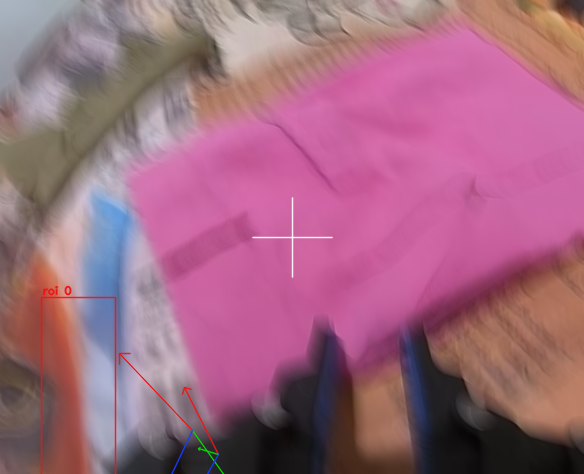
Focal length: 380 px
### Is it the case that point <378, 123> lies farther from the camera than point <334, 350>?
Yes

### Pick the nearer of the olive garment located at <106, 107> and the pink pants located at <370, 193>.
The pink pants

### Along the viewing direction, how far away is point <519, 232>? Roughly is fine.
14 cm

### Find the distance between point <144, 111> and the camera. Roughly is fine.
35 cm

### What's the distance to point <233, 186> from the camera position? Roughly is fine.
20 cm

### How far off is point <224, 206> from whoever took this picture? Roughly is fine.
20 cm

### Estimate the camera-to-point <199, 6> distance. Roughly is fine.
54 cm

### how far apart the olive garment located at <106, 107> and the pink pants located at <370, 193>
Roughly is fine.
36 cm

